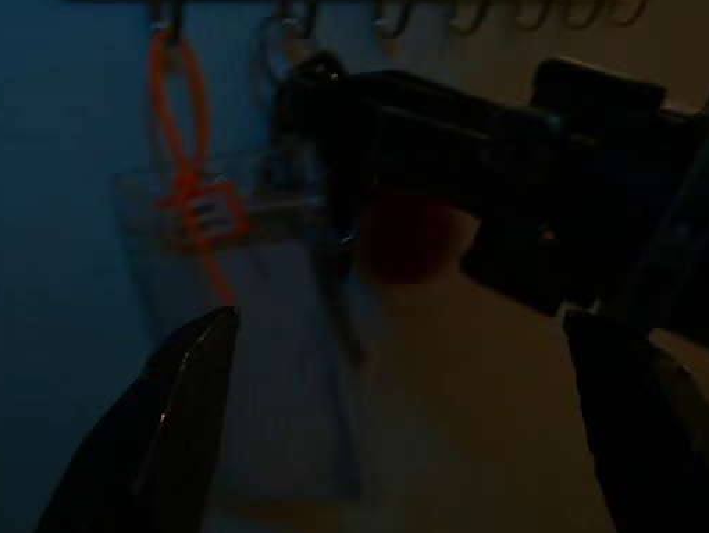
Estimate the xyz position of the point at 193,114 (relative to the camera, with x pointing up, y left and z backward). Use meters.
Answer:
(0.042, 0.045, -0.159)

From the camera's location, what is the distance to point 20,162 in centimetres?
13.6

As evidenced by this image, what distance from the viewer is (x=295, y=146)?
0.545 ft

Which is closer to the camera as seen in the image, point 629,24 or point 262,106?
point 262,106

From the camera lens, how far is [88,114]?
14.3 cm

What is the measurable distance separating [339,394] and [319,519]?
0.04m

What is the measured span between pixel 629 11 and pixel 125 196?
0.27 meters

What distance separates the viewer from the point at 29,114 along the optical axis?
0.14 metres

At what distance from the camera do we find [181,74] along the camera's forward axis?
15.6 cm

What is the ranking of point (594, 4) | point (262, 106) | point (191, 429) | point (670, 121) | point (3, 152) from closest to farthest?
point (191, 429) → point (670, 121) → point (3, 152) → point (262, 106) → point (594, 4)

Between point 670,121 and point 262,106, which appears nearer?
point 670,121

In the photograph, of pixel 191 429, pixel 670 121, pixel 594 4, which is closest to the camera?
pixel 191 429

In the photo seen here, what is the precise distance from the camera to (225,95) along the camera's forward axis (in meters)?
0.16

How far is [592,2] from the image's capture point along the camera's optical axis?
26.6 centimetres

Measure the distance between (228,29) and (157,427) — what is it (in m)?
0.13

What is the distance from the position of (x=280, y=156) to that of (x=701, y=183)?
11.0cm

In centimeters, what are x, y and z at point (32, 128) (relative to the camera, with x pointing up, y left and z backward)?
(3.3, 7.7, -13.7)

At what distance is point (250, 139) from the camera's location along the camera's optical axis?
0.17 meters

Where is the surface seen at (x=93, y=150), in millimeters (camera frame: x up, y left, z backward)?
(29, 66, -145)

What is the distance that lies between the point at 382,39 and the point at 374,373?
0.12m

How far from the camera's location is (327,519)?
197 millimetres
